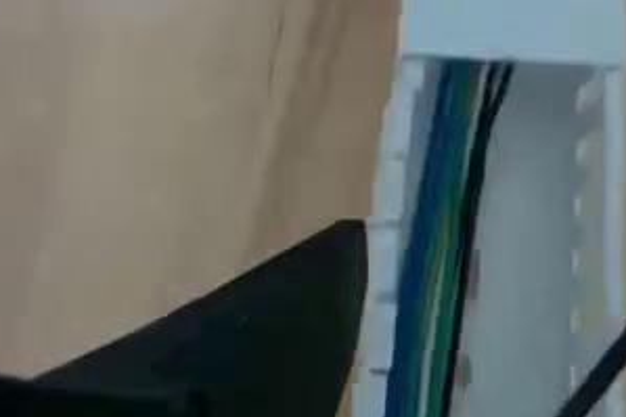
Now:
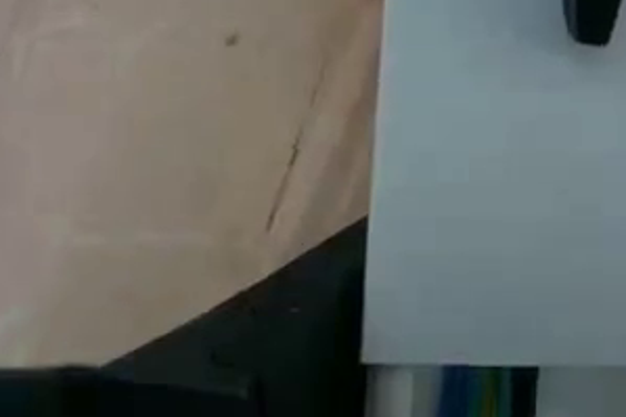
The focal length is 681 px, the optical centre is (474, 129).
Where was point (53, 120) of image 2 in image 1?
[104, 25]
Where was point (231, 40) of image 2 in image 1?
out of view
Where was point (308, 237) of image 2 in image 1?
[300, 80]
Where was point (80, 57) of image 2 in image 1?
out of view
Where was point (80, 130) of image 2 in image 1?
[125, 29]
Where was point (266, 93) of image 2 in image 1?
out of view
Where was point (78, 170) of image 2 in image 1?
[129, 56]
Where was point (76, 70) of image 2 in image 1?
out of view
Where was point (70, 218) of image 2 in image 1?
[130, 89]
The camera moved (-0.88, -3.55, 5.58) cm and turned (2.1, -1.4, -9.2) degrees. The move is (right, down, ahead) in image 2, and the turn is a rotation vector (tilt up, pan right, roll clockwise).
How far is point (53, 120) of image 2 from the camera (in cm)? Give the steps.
Match in image 1: (104, 25)
Lens distortion: small
Corrected for the turn = (104, 25) rotated by (-2.1, 1.4, 9.2) degrees = (146, -4)
Parallax in y = -4 − 120 = -124 px
Pixels from centre = -4 − 129 = -133 px
Depth = (focal length × move down − pixels from centre × move ahead) ÷ parallax = (681 × (-3.55) − (-133) × 5.58) ÷ (-124) = (-2417.55 − (-742.14)) ÷ (-124) = -1675.41 ÷ (-124) = 13.5 cm
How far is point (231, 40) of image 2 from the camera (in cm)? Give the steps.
Match in image 1: out of view, so can't triangulate
Depth ≈ 14.2 cm
